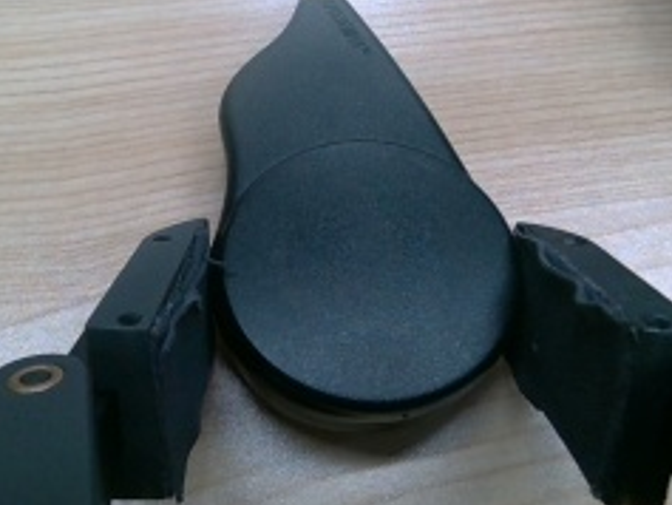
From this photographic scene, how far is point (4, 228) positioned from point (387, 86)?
0.249 ft

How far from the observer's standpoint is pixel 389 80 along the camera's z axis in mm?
104

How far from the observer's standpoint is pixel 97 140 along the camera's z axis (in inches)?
4.88

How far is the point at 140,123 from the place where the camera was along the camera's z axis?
0.127 metres

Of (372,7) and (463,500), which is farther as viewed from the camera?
(372,7)

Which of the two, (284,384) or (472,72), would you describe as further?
(472,72)

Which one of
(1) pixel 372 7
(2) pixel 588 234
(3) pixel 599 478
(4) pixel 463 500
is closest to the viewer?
(3) pixel 599 478

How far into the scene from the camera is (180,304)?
75mm

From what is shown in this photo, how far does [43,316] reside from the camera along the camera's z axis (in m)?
0.106

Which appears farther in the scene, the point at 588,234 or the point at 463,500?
the point at 588,234

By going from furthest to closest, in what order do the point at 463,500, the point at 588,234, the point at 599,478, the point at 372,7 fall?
the point at 372,7, the point at 588,234, the point at 463,500, the point at 599,478

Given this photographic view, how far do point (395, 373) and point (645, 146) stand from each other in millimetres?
85

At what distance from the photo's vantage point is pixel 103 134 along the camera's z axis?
0.124 meters

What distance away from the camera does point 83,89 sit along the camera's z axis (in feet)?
0.425

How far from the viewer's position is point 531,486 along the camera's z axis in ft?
0.326

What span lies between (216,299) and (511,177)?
69 millimetres

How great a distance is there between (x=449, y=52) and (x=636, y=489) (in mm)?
100

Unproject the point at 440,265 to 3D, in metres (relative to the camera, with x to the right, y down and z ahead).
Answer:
(0.015, 0.002, 0.088)

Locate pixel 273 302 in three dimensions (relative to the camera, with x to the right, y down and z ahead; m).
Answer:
(-0.009, 0.007, 0.084)

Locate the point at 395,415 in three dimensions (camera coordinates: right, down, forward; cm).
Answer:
(0.8, 2.2, 8.1)

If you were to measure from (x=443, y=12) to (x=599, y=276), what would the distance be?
90 millimetres

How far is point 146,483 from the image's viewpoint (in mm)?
69

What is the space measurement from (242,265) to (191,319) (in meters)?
0.012
